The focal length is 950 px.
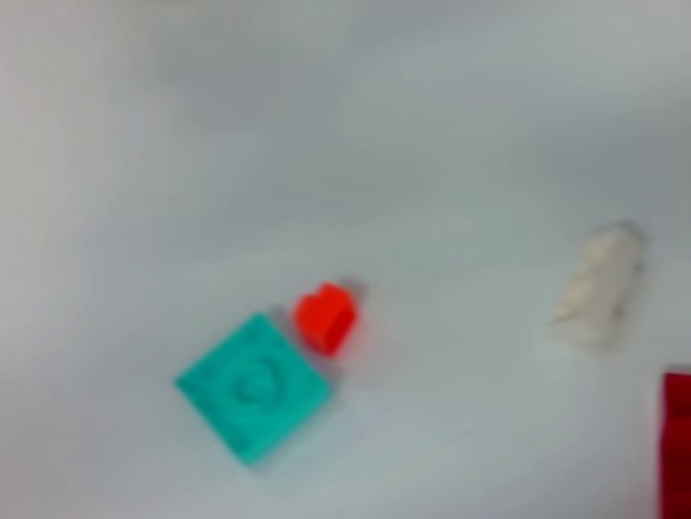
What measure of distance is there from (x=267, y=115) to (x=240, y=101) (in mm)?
11

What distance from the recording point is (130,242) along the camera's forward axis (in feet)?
0.995

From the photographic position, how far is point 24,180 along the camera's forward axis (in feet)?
1.053

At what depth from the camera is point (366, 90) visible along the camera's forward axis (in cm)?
31.6

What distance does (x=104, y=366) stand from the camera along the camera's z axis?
0.933ft

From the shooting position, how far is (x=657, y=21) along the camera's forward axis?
12.23 inches

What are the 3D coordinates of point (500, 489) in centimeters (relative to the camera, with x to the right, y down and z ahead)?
(4.1, 6.1, 25.0)

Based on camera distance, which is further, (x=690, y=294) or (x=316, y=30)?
(x=316, y=30)

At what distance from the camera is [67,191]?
0.316m

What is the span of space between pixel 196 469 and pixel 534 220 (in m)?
0.122

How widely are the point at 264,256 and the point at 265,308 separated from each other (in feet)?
0.058

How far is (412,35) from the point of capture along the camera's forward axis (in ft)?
1.062

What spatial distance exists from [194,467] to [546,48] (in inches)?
6.80

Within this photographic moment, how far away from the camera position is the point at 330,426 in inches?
10.43

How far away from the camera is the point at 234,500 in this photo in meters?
0.259

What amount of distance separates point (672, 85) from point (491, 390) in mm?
115

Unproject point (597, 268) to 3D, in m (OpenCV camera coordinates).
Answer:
(0.070, 0.003, 0.264)

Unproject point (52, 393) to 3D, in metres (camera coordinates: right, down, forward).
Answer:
(-0.085, 0.039, 0.283)

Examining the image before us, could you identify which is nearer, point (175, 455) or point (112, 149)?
point (175, 455)

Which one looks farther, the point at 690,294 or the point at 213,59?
the point at 213,59
